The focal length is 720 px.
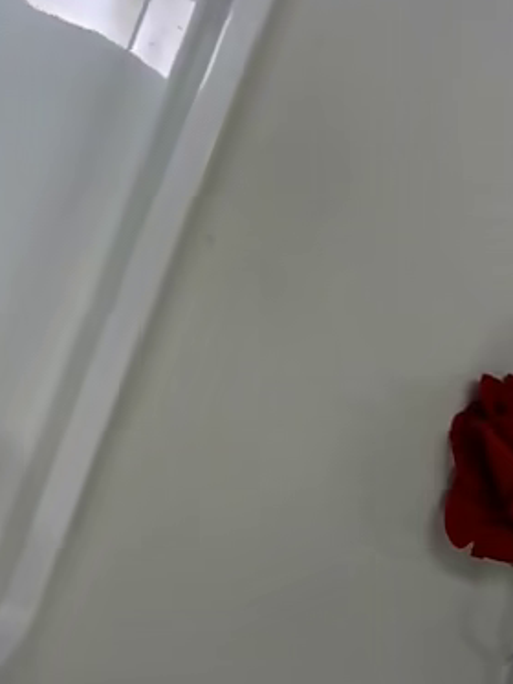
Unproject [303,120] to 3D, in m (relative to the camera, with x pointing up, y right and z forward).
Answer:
(0.087, 0.018, 0.299)

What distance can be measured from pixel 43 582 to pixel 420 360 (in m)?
0.186

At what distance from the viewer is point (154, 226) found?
26.1cm

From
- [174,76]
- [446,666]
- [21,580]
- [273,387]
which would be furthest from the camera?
[446,666]

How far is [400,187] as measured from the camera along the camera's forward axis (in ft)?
1.035

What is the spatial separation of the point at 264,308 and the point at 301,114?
78mm

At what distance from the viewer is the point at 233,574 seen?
0.299m

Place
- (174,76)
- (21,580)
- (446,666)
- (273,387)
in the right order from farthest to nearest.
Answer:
(446,666) → (273,387) → (174,76) → (21,580)

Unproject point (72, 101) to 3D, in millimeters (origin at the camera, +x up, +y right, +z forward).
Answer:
(82, -64, 256)

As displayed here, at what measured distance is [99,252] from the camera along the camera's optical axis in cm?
26.0

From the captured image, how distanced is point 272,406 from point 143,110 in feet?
0.406

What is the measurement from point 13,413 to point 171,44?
142mm

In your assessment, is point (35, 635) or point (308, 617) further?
point (308, 617)

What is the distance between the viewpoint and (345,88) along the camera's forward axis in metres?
0.305

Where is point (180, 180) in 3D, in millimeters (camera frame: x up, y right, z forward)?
(56, -27, 262)

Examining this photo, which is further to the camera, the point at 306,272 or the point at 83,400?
the point at 306,272

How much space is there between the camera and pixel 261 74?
293 millimetres

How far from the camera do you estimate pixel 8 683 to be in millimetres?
269

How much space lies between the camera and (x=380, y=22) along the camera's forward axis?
0.308 m

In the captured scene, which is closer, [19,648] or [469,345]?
[19,648]

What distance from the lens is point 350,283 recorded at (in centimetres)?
31.0

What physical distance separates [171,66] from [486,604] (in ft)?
0.913

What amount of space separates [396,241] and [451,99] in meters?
0.064
